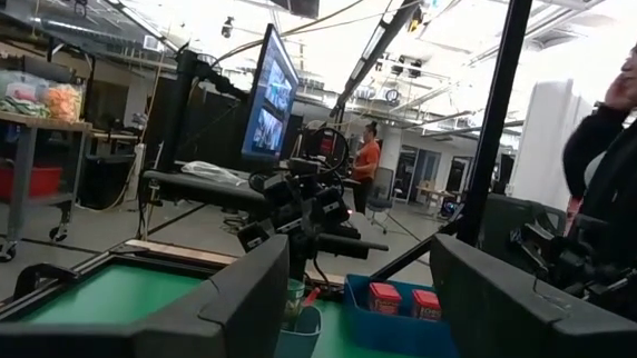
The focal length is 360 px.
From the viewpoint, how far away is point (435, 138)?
537.3 cm

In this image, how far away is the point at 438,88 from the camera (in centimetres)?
517.8

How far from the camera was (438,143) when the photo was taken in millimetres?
5369

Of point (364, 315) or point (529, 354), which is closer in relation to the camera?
point (529, 354)

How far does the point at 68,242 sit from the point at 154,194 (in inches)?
98.66

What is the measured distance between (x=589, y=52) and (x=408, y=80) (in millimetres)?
2259

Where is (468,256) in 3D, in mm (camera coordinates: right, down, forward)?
(36, 19, 86)

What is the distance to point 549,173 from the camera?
359.4cm

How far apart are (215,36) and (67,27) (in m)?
2.029

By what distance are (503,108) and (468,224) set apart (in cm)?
25.8

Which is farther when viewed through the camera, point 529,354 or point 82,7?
point 82,7

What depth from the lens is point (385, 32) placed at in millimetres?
3435

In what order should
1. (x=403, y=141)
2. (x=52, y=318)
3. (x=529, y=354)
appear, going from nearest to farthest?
(x=529, y=354) → (x=52, y=318) → (x=403, y=141)

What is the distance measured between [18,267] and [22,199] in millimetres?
465

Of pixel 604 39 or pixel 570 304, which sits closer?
pixel 570 304

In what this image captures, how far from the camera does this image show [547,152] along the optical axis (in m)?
3.589

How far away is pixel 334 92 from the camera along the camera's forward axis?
5.110 meters

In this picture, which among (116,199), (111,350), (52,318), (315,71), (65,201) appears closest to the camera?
(111,350)

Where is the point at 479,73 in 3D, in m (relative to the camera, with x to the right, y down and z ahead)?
(2.278, -1.489, 5.049)

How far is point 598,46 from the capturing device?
11.332 feet

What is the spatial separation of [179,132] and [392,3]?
2663 millimetres

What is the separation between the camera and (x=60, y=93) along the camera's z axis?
2.801 metres

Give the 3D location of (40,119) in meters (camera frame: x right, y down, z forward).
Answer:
(-1.906, -0.409, 2.515)
